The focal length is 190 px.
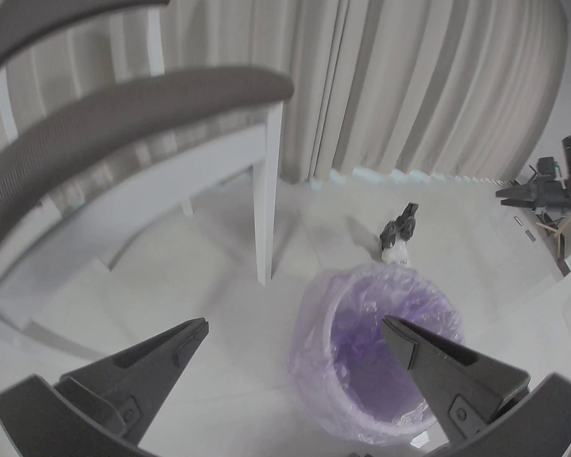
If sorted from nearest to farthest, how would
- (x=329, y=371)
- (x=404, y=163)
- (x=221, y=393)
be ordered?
1. (x=329, y=371)
2. (x=221, y=393)
3. (x=404, y=163)

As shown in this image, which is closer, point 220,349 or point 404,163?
point 220,349

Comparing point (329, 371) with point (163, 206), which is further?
point (329, 371)

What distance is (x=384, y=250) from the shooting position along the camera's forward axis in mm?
546

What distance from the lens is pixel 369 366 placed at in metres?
0.296

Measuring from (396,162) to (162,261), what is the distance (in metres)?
1.155

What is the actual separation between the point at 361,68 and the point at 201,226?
804 mm

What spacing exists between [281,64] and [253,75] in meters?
0.466

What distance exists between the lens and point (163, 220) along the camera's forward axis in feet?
1.953

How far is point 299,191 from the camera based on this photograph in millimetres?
769

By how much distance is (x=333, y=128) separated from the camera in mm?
634

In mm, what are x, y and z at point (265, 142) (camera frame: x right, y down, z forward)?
(-24, -100, 208)

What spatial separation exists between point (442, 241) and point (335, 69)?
78.0 centimetres

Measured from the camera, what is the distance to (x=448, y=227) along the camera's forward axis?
0.719 m

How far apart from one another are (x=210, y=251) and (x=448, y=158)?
4.789ft

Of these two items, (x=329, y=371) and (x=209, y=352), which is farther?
(x=209, y=352)

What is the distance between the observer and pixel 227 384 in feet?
1.029

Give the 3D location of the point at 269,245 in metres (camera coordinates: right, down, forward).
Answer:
(-0.032, 0.033, 0.368)

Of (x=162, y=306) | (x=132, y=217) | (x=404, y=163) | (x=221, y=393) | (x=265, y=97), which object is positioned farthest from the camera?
(x=404, y=163)

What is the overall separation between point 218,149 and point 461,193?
1.534m

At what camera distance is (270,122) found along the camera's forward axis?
0.625 feet

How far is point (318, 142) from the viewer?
0.671m

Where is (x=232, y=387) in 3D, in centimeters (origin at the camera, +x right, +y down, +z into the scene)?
(-11.1, 32.9, 31.0)
